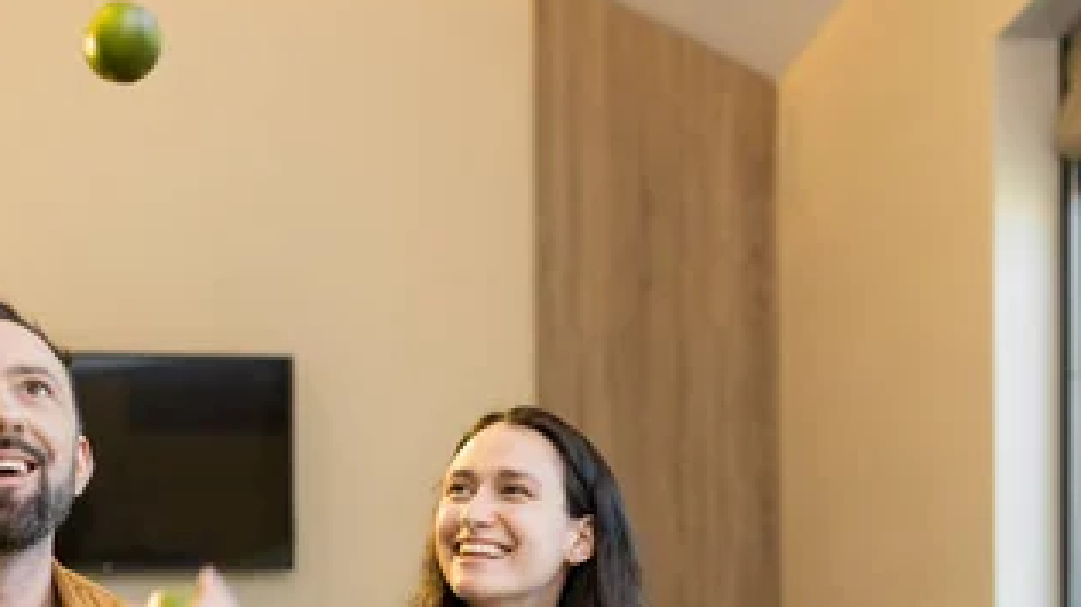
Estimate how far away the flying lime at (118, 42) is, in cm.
189.6
